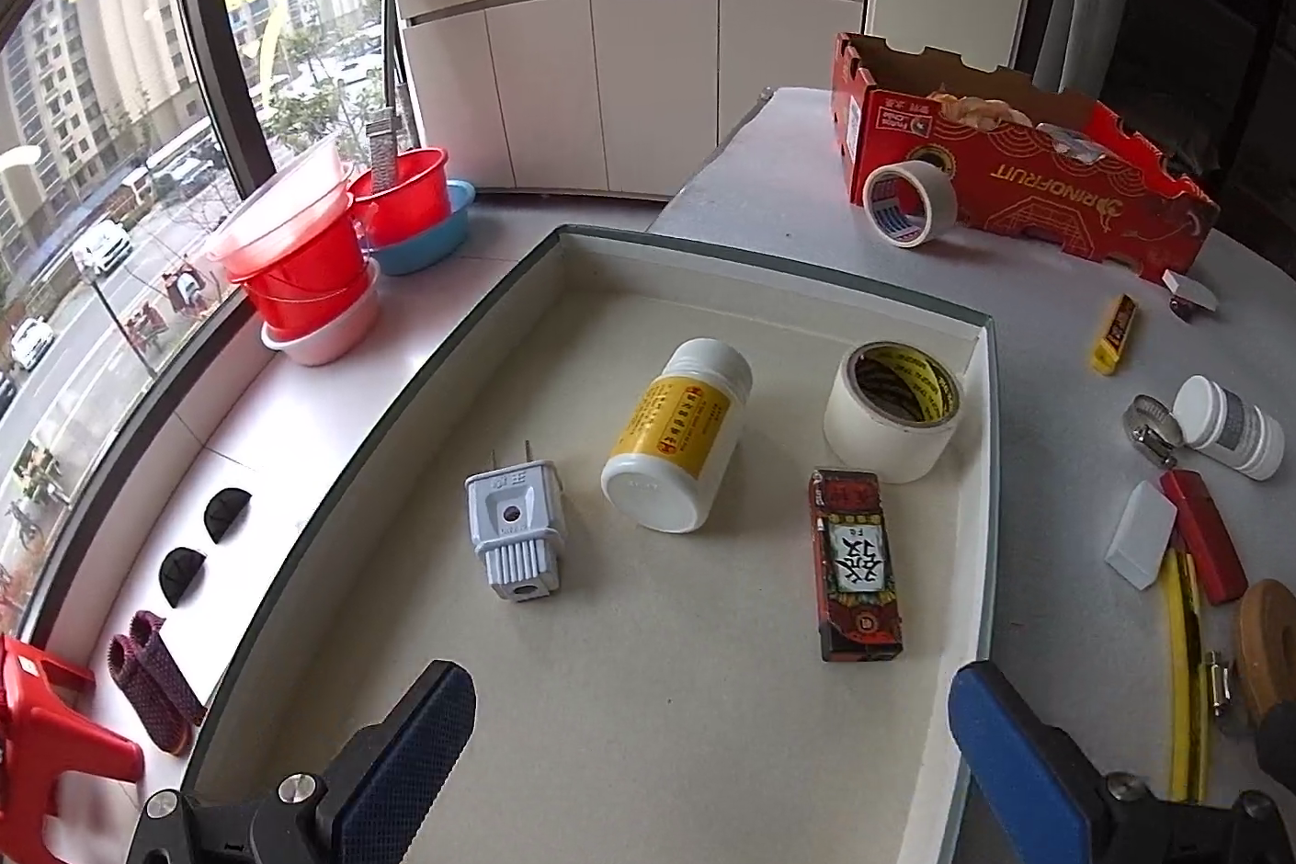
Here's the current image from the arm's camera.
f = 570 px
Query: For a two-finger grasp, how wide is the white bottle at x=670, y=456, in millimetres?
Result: 33 millimetres.
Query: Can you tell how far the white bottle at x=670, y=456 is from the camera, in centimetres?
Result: 16.2 centimetres.
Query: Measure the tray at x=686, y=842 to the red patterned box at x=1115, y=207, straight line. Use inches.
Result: 17.5 inches.
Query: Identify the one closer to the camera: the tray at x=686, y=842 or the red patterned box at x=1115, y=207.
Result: The tray.
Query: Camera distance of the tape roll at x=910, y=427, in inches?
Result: 7.1 inches.
